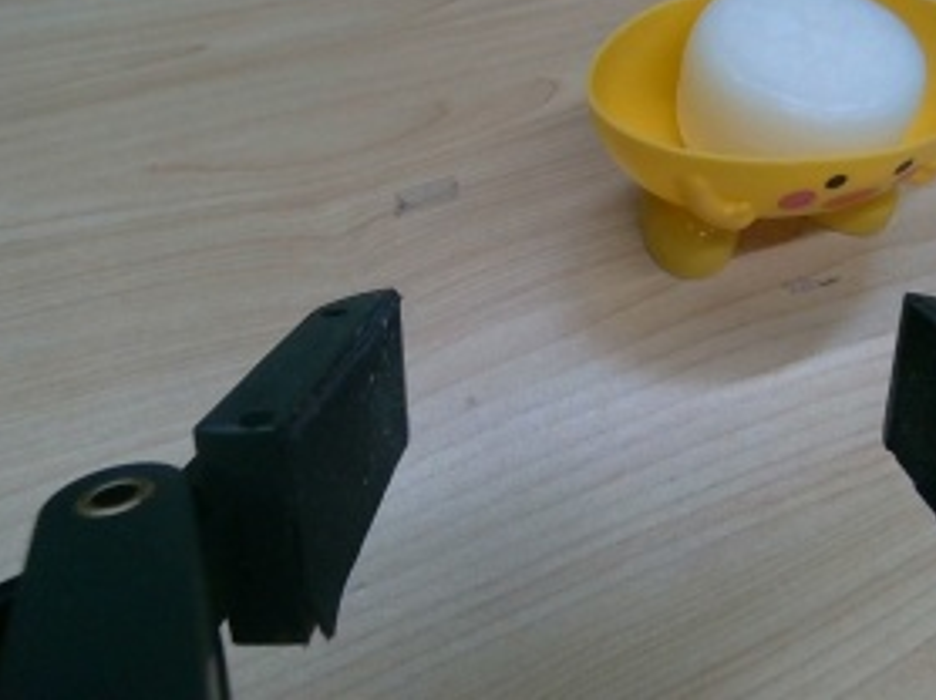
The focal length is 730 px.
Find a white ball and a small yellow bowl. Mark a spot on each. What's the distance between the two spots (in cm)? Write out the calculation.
White ball: pixel (806, 68), depth ≈ 18.6 cm
Small yellow bowl: pixel (712, 193), depth ≈ 18.8 cm
Gap across the image ≈ 4.0 cm
Depth gap = 18.8 - 18.6 = 0.2 cm
Total distance = sqrt(gap across the image^2 + depth gap^2) = sqrt(4.0^2 + 0.2^2) = 4.0 cm
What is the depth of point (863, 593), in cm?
17.7
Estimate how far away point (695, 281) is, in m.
0.23
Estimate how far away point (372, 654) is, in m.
0.16
